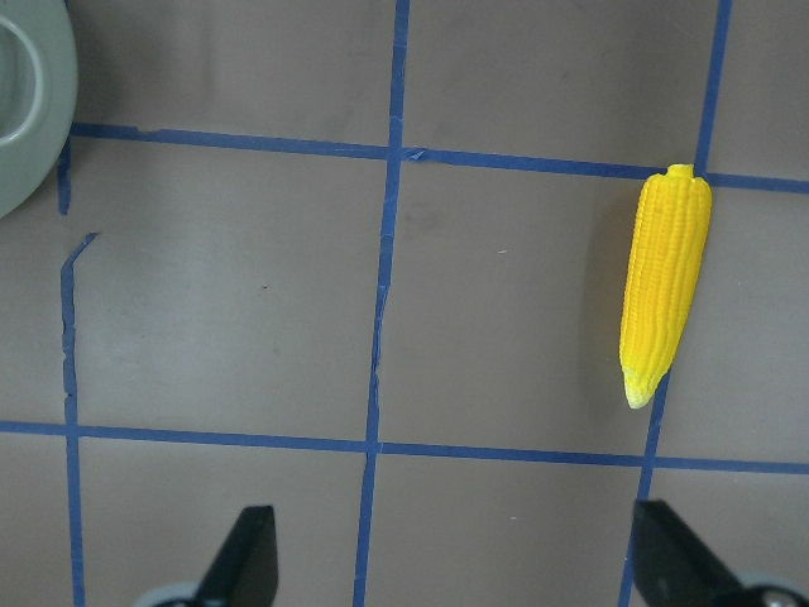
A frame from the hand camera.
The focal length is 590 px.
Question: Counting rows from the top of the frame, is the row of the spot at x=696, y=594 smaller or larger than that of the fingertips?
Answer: larger

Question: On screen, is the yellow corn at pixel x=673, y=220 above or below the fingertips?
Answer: above

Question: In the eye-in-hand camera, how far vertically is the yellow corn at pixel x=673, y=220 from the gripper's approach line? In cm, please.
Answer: 9.1 up

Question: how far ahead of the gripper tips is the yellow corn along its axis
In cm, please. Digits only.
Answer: 26.9

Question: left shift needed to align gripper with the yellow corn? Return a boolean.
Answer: false

